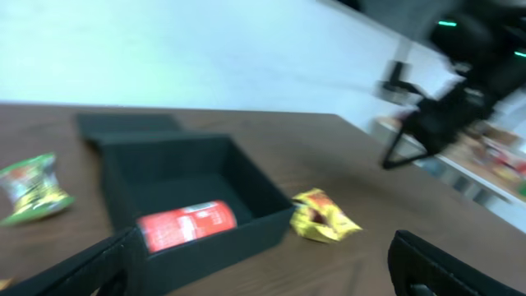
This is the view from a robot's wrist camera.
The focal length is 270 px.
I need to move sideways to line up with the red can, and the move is 9.3 centimeters left.
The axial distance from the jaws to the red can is 13.8 centimeters.
